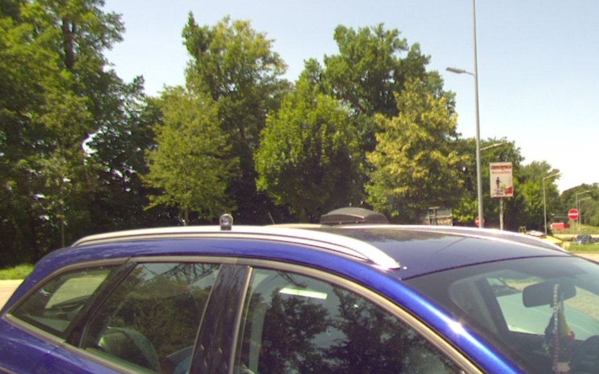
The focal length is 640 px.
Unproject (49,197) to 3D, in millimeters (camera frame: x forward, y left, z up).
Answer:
(30356, 11028, -524)

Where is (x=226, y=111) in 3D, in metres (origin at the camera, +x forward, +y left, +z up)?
(48.13, 5.15, 5.29)

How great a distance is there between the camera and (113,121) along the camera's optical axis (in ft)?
134

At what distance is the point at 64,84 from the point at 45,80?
1.18 metres

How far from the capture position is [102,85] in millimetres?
38855

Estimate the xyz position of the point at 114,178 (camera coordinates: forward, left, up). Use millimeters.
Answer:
(43700, 11843, 438)

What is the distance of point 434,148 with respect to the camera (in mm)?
24320

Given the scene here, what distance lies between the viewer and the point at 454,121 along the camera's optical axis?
23824 mm

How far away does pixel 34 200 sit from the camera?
97.4 ft

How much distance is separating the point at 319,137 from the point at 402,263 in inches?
1295

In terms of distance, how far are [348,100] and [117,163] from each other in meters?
38.6

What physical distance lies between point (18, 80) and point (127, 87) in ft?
50.5

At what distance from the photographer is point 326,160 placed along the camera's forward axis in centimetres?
3484

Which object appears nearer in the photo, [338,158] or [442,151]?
[442,151]

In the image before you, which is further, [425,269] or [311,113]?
[311,113]

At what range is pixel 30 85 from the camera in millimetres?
31690

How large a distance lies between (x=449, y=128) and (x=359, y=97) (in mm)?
47253

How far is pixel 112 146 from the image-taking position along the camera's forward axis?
4165 centimetres

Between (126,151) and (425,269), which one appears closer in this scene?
(425,269)

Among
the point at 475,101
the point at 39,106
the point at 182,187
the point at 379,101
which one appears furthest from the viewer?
the point at 379,101

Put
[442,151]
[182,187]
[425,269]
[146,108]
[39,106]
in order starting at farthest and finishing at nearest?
1. [146,108]
2. [182,187]
3. [39,106]
4. [442,151]
5. [425,269]

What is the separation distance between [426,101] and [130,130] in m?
21.9

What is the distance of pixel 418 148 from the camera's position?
25.1 m
